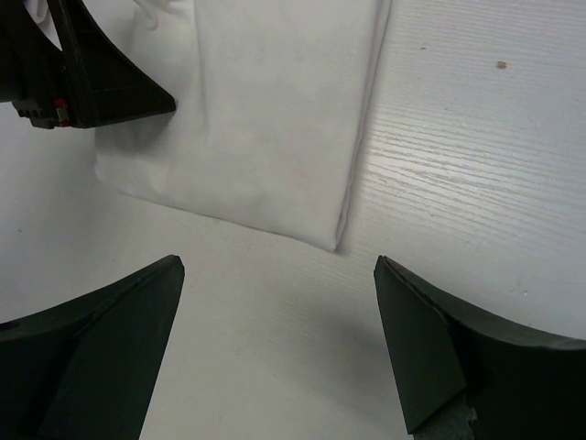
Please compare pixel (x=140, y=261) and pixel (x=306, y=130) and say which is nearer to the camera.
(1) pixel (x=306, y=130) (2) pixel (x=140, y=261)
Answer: (1) pixel (x=306, y=130)
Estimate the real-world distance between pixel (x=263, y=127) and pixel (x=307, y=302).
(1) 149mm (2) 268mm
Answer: (1) 149mm
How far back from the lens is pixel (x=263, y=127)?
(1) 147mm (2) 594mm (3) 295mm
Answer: (3) 295mm
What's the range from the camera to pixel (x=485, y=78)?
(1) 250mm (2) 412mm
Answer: (1) 250mm
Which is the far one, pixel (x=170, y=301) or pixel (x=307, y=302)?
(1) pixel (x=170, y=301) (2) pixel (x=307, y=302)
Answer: (2) pixel (x=307, y=302)
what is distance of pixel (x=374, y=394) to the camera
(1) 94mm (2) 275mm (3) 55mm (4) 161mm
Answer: (2) 275mm
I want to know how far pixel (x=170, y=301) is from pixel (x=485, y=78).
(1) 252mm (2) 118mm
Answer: (1) 252mm
